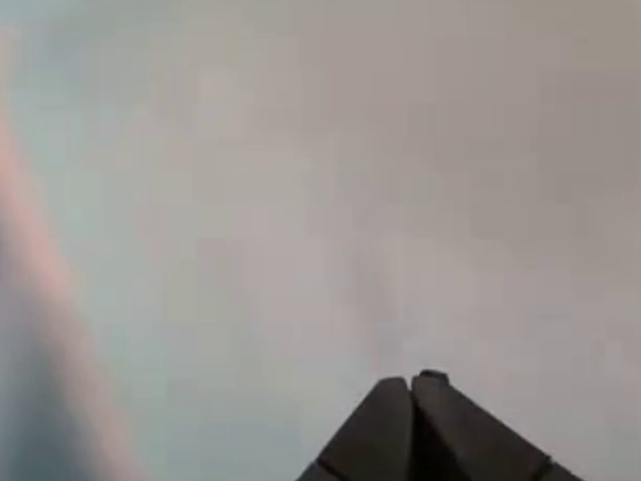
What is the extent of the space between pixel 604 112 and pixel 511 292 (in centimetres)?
4.2

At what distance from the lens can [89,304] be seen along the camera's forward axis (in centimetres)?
21.4

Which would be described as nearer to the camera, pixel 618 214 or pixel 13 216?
pixel 618 214

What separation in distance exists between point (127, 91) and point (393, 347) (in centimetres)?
9.6

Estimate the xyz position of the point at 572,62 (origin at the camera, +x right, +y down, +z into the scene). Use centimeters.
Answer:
(4.8, -3.4, 13.1)

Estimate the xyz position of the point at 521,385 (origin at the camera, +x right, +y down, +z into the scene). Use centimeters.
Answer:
(4.7, 3.4, 15.5)

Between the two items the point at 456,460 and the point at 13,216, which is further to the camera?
the point at 13,216

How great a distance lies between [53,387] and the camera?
23.0cm

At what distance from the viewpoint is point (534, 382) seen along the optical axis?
0.502 ft

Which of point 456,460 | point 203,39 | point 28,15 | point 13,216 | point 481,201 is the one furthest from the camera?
point 13,216

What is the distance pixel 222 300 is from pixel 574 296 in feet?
0.307

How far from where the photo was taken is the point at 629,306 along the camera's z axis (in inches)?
5.45

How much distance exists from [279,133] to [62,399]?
0.421 ft

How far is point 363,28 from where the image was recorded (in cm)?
14.9

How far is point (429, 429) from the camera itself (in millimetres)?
83

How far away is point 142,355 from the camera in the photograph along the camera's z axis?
0.211 meters

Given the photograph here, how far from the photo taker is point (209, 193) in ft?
0.591

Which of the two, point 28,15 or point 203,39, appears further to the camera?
point 28,15

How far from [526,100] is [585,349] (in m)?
0.055

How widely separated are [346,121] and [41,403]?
0.479 feet

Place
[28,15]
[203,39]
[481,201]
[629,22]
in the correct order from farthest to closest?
[28,15], [203,39], [481,201], [629,22]

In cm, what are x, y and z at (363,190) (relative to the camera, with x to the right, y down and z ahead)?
(1.0, -1.1, 16.0)

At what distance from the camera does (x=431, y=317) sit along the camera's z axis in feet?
0.528
